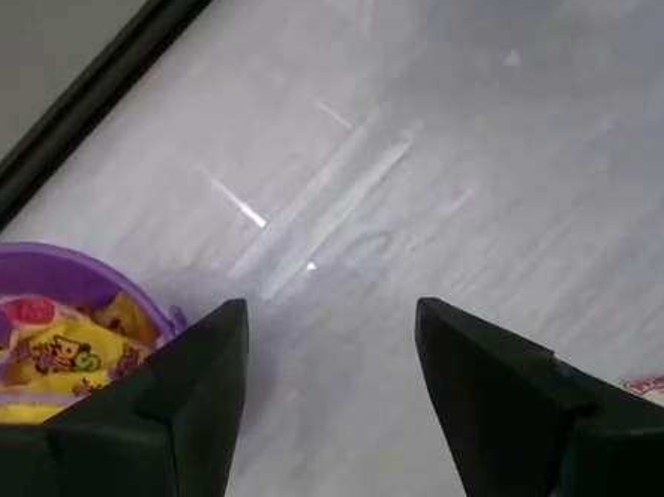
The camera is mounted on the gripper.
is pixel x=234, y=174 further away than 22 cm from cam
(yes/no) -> Yes
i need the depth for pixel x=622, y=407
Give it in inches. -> 2.5 in
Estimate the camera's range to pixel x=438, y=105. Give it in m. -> 0.295 m
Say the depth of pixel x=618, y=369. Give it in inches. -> 11.2 in
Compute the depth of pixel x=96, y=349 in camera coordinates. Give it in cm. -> 20.4 cm
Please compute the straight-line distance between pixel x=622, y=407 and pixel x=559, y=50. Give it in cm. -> 28.9 cm
